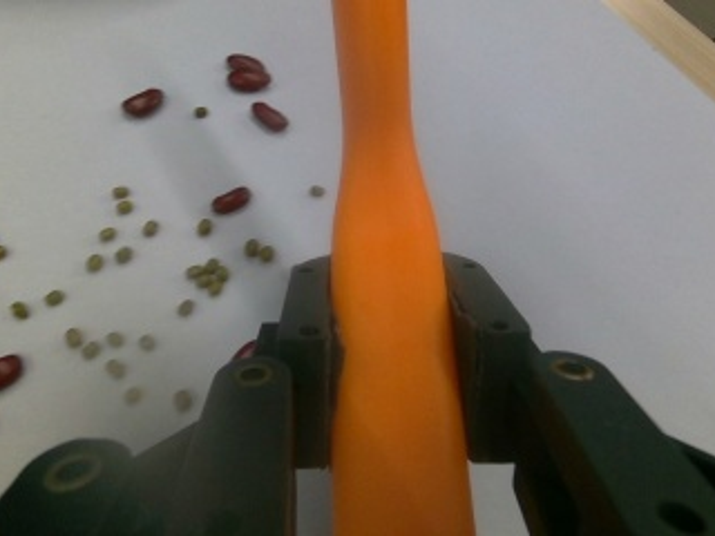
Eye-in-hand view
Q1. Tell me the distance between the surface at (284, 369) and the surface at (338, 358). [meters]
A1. 0.012 meters

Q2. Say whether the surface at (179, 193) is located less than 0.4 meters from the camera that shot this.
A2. yes

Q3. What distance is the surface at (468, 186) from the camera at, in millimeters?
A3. 197 millimeters

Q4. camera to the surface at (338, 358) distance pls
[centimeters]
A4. 8.0 centimeters

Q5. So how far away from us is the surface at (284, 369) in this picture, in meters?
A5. 0.071 meters

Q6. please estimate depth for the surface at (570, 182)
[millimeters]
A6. 212 millimeters

